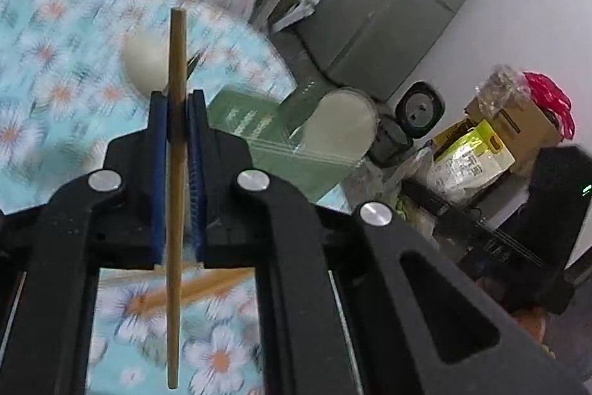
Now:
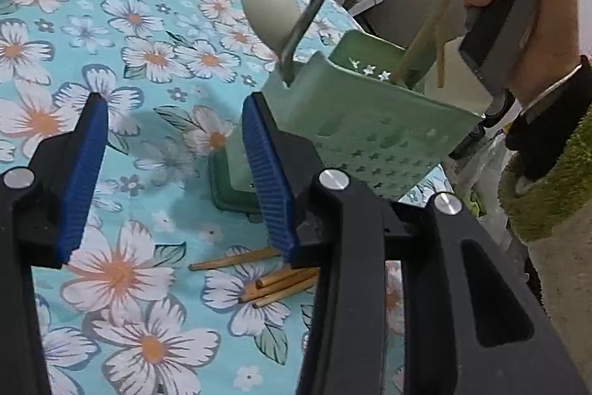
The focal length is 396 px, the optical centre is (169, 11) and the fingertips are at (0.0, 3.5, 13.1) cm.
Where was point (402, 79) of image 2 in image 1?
[279, 129]
